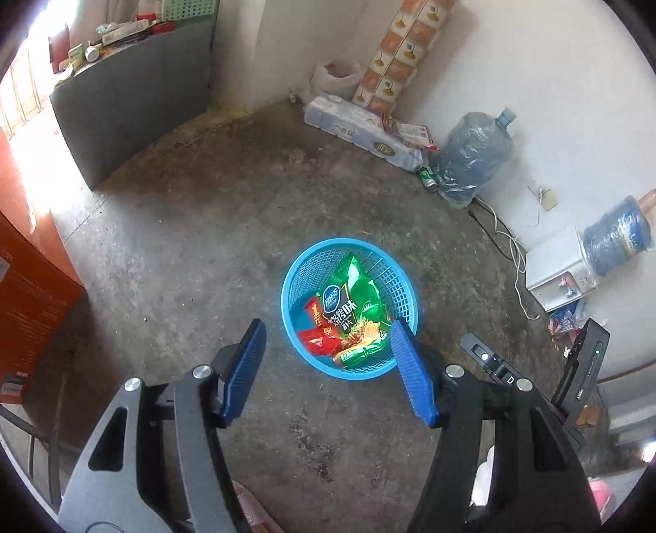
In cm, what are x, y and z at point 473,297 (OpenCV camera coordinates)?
(53.1, 13.7, 81.9)

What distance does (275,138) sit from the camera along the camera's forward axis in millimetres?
846

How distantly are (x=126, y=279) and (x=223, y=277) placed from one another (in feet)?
0.906

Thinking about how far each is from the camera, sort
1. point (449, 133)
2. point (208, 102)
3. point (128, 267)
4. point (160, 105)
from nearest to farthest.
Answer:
point (128, 267) → point (160, 105) → point (208, 102) → point (449, 133)

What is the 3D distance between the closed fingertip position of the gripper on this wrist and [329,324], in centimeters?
39.3

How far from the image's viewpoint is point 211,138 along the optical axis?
76.0cm

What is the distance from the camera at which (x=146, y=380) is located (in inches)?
16.57

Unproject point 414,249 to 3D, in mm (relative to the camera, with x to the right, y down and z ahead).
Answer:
(283, -39, 816)

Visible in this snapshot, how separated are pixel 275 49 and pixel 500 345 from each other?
1.417 meters

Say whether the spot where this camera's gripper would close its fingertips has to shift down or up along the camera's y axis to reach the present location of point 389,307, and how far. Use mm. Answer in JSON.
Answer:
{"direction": "down", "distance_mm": 64}

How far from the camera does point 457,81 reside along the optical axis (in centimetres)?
79.6

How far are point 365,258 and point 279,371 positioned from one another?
32.3 centimetres

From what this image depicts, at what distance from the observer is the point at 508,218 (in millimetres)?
1073

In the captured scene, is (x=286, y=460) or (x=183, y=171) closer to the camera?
(x=286, y=460)

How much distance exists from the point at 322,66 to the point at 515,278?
133.3 centimetres

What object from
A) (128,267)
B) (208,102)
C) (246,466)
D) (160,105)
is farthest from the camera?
(208,102)

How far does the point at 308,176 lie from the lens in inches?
31.90

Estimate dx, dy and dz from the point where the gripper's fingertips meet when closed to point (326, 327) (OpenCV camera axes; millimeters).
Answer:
(-7, 105, 385)

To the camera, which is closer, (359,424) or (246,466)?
(246,466)

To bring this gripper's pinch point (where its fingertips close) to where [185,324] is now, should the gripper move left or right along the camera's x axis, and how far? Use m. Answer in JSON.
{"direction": "left", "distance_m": 0.339}

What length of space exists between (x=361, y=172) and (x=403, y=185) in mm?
182

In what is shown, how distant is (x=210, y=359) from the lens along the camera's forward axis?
0.499 m

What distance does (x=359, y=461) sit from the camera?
19.05 inches

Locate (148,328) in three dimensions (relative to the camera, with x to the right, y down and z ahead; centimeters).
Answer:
(-43.5, 16.2, 47.2)

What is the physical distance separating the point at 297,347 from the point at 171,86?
0.883m

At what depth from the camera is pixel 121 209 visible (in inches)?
21.86

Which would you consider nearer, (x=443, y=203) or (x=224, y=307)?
(x=224, y=307)
